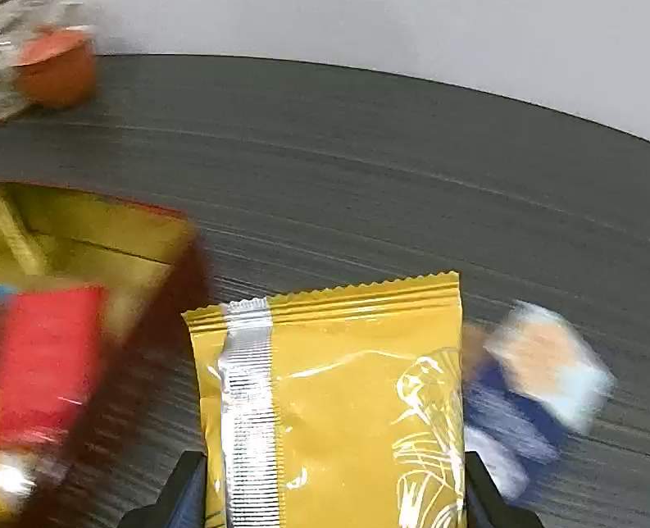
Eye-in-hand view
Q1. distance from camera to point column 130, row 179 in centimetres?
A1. 35.4

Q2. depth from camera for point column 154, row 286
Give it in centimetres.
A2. 21.8

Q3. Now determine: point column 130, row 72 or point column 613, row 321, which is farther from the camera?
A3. point column 130, row 72

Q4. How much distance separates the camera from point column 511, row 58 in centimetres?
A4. 40.2

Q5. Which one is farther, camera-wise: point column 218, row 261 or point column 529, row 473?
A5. point column 218, row 261

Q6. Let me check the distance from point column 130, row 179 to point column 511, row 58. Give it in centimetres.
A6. 33.0

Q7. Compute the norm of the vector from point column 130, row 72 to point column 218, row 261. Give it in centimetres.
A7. 33.8

